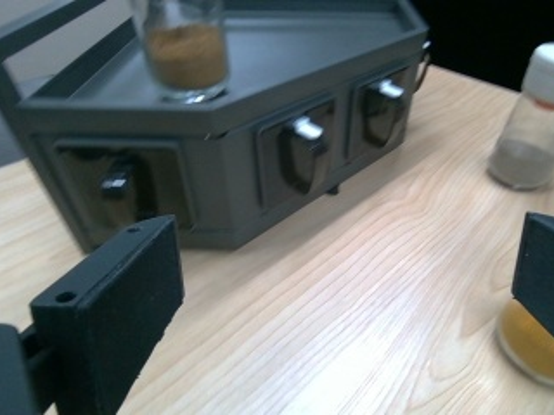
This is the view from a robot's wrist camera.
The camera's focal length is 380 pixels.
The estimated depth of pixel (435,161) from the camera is 42.0 centimetres.
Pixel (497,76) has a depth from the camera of 80.3 centimetres.
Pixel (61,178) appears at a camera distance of 29.5 centimetres.
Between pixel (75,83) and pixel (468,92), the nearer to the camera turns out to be pixel (75,83).
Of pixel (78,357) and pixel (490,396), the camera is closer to pixel (78,357).
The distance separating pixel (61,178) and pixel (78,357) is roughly 26.9 centimetres.
